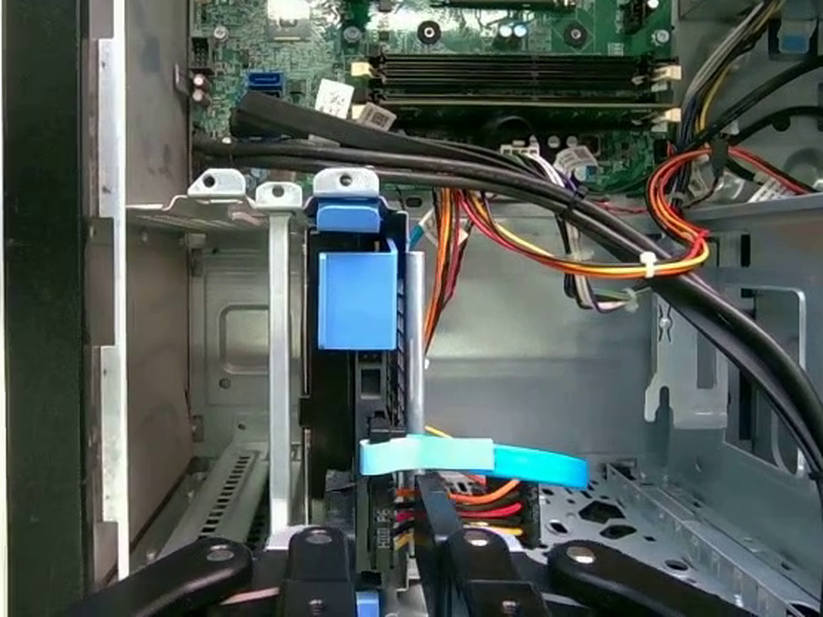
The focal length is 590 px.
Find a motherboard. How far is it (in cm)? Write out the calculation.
Position in the image: (495, 25)
Opposite edges: (191, 49), (669, 49)
Size in pixels = 669 − 191 = 478 px
True size ≈ 24.5 cm
Distance from the camera = focal length × true size ÷ size in pixels = 590 × 24.5 ÷ 478 = 30.2 cm
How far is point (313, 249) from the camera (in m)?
0.161
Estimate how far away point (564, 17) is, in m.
0.300
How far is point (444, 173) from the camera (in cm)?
23.4
